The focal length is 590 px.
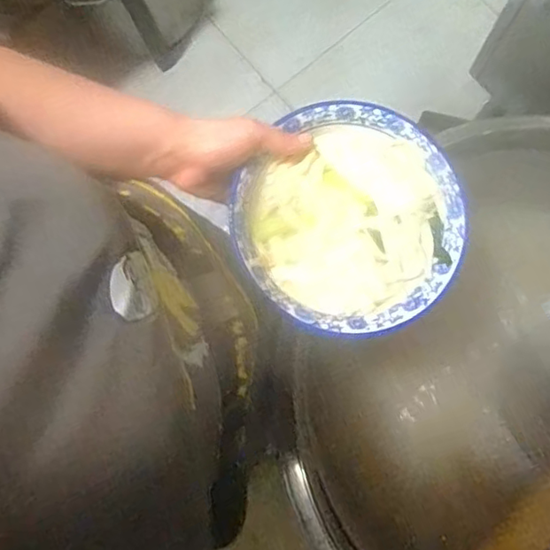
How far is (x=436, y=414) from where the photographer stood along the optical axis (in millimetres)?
805

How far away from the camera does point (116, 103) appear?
459 millimetres

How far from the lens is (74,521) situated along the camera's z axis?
0.238 metres

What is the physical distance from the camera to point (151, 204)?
47.0 centimetres

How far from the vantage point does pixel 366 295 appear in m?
0.521

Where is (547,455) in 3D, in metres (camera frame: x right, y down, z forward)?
(0.322, 0.206, 0.724)

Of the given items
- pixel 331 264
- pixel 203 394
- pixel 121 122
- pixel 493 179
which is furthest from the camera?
pixel 493 179

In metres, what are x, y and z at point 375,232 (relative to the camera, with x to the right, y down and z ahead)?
(0.090, -0.040, 0.518)

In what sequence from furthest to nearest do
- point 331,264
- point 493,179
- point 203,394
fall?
1. point 493,179
2. point 331,264
3. point 203,394

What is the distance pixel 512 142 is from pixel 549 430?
14.03 inches

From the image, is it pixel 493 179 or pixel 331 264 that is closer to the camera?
pixel 331 264

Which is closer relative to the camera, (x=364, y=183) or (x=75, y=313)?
(x=75, y=313)

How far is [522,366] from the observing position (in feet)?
2.548

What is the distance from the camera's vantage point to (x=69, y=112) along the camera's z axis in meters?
0.446

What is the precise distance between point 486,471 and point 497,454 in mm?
24

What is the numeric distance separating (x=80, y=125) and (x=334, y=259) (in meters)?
0.239

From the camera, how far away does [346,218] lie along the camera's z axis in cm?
52.0

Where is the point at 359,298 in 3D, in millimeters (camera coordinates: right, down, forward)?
(74, 17, 521)

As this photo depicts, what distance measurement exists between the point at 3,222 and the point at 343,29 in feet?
4.611

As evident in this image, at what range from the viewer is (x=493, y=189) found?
83.7 cm

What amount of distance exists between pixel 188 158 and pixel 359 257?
0.172 metres

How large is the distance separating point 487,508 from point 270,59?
1.127 meters

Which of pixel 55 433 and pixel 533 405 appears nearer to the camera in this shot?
pixel 55 433
